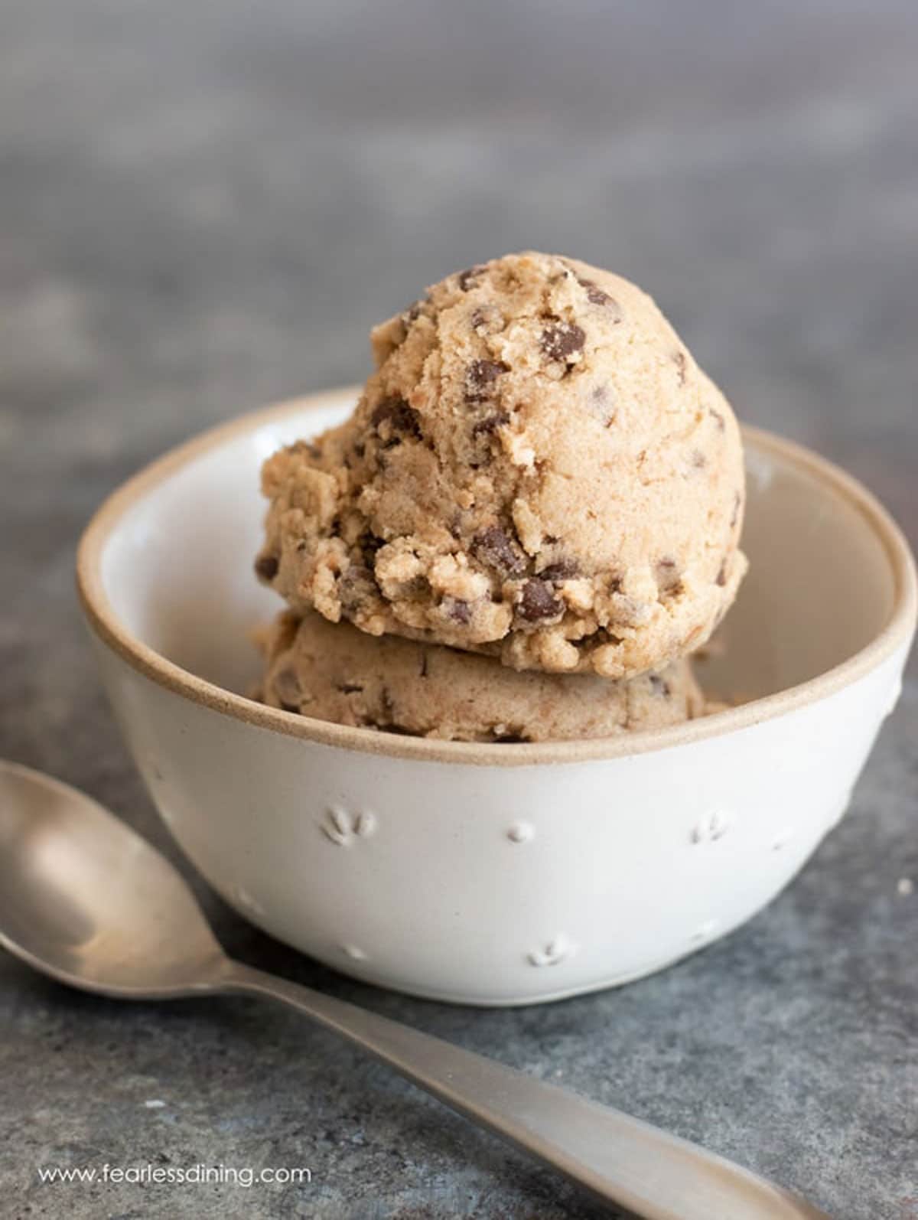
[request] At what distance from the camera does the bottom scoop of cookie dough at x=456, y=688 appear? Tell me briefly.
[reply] I'd estimate 323 millimeters.
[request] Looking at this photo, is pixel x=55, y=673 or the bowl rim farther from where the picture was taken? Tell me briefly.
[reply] Pixel x=55, y=673 is farther.
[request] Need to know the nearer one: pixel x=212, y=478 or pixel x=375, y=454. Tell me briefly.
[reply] Pixel x=375, y=454 is closer.
